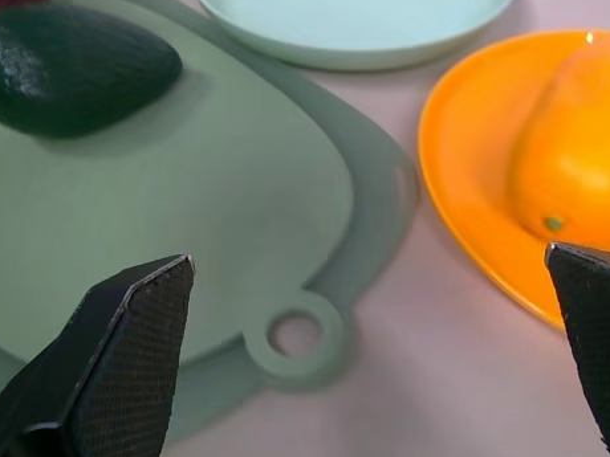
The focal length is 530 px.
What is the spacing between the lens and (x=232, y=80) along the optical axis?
0.272 metres

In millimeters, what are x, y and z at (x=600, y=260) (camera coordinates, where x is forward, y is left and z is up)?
(83, -48, -5)

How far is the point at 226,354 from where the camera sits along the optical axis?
176 mm

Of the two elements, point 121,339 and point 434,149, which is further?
point 434,149

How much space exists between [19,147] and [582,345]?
0.245 m

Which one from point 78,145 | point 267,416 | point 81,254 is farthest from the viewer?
point 78,145

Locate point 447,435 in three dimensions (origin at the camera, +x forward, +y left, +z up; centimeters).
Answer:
(16.1, -4.5, -6.5)

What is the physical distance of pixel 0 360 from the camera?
0.178 metres

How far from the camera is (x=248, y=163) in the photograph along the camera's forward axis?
23.4cm

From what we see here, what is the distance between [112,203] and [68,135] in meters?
0.037

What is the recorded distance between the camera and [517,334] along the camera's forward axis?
18.2cm

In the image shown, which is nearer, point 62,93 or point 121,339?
point 121,339

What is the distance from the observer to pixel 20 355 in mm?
177

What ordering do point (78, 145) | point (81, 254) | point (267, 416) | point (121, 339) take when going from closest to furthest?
point (121, 339), point (267, 416), point (81, 254), point (78, 145)

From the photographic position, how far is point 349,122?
251 mm

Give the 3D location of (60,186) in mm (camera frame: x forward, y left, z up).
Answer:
(228, 106, 18)

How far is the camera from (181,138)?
245mm

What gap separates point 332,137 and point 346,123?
1.2 cm

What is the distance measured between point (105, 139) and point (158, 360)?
19.0 centimetres

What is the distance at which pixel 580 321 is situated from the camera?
0.087 metres

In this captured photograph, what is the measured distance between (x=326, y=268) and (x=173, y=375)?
0.374ft

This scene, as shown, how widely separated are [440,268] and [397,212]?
0.030 metres
